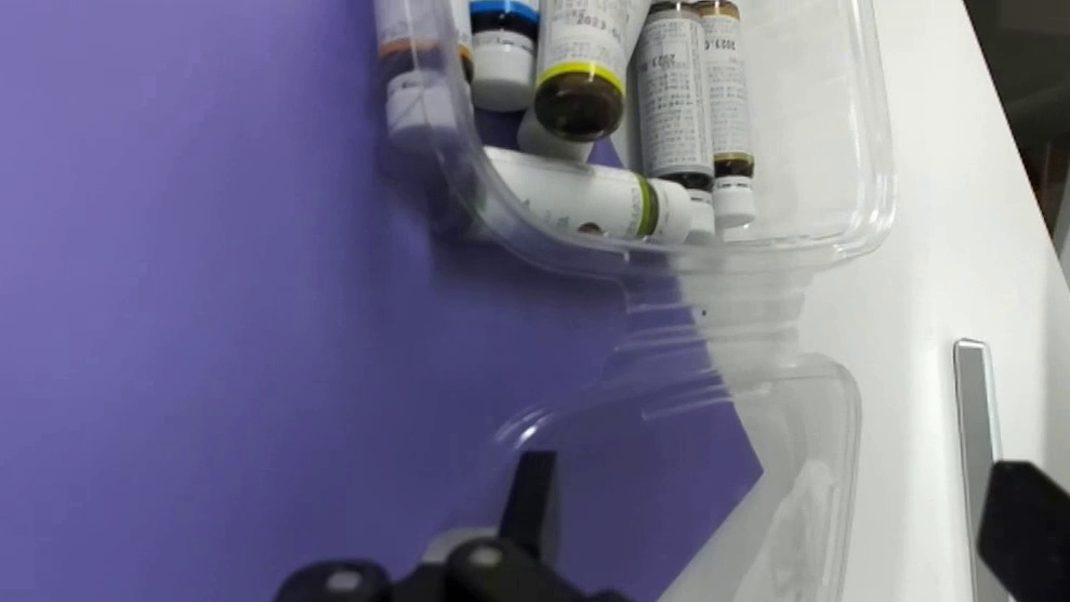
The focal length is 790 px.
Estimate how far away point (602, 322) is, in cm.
25.5
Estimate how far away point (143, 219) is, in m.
0.167
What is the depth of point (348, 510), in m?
0.192
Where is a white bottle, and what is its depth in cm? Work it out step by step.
Pixel: (673, 93)
Opposite edges: (640, 125), (708, 120)
Size in pixels = sqrt((708 - 640)^2 + (125 - 120)^2) = 68 px
True size: about 2.3 cm
Depth = focal length * true size / size in pixels = 790 * 2.3 / 68 = 26.7 cm
